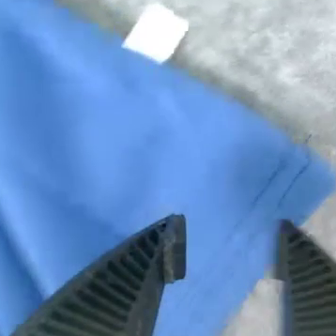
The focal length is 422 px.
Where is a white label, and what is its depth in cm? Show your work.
Location: (154, 32)
Opposite edges: (144, 55), (171, 10)
Size in pixels = √((171 − 144)² + (55 − 10)²) = 52 px
Actual size ≈ 1.7 cm
Distance from the camera = focal length × actual size ÷ size in pixels = 422 × 1.7 ÷ 52 = 13.8 cm
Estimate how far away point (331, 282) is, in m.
0.101
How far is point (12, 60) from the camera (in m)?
0.135
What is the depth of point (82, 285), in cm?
9.6
